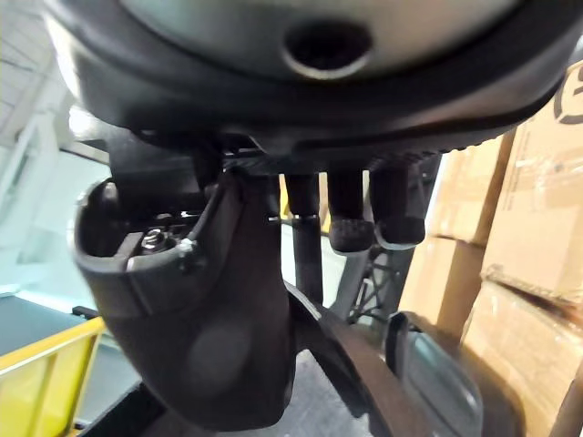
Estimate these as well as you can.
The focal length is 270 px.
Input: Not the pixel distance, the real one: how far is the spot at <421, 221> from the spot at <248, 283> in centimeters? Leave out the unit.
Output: 8.7
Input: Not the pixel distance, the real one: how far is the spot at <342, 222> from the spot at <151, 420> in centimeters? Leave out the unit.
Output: 10.2
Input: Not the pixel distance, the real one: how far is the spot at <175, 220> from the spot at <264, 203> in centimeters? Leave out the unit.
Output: 2.5
